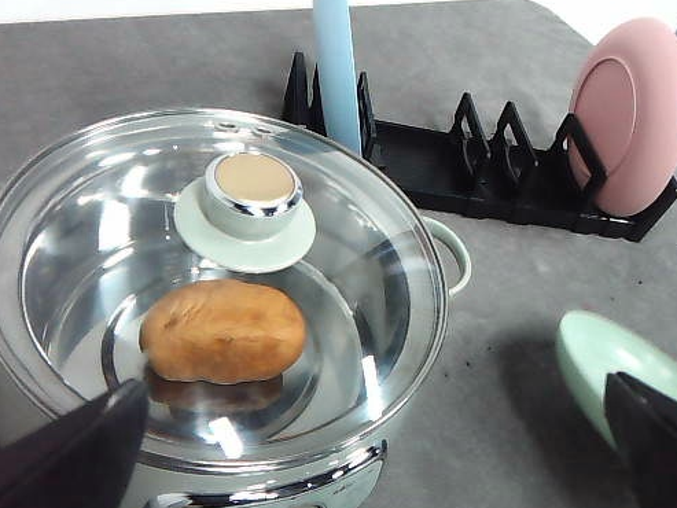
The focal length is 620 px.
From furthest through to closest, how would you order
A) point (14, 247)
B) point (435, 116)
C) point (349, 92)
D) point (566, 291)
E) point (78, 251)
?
1. point (435, 116)
2. point (566, 291)
3. point (349, 92)
4. point (78, 251)
5. point (14, 247)

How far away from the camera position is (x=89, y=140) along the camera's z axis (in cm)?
37.5

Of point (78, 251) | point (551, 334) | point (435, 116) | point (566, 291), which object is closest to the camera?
point (78, 251)

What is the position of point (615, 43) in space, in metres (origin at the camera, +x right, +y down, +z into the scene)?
(0.275, -0.209, 0.599)

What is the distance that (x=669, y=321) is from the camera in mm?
604

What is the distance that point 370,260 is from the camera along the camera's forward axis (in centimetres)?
41.5

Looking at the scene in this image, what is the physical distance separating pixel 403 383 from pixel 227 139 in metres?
0.200

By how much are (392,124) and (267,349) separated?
39.9 cm

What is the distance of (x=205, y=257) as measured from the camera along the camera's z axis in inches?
11.98

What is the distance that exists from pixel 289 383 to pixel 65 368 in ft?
0.437

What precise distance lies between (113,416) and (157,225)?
32.3 centimetres

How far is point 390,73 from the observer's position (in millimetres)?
797

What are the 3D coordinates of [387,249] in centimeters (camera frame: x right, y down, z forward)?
(3.2, -0.3, 40.2)

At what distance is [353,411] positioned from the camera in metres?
0.311

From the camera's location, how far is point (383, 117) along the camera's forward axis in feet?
2.378

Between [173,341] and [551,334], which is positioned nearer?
[173,341]

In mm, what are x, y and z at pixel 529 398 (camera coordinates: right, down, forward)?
(155, 118, 500)

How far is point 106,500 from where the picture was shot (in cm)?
10.6

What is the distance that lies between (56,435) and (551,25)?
1101 mm

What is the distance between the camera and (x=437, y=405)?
476 mm

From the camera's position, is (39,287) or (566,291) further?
(566,291)

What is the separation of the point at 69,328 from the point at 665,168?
50.5cm

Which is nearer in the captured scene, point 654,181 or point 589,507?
point 589,507
